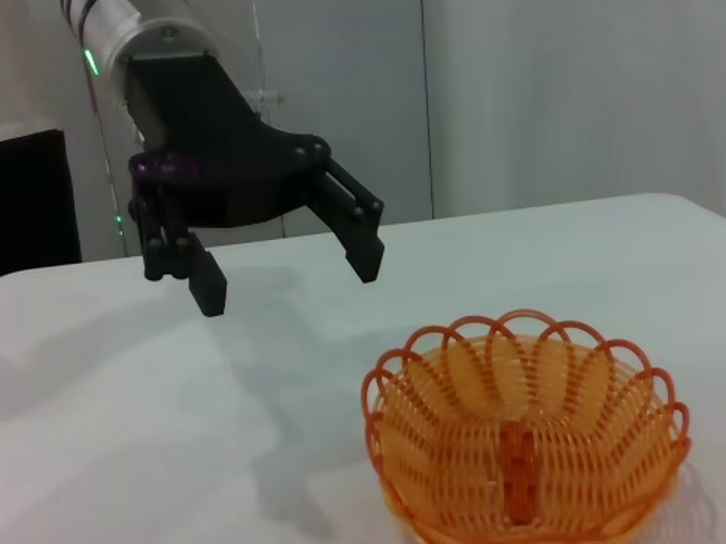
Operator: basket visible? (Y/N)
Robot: Y
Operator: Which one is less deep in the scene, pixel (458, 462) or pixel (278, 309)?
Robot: pixel (458, 462)
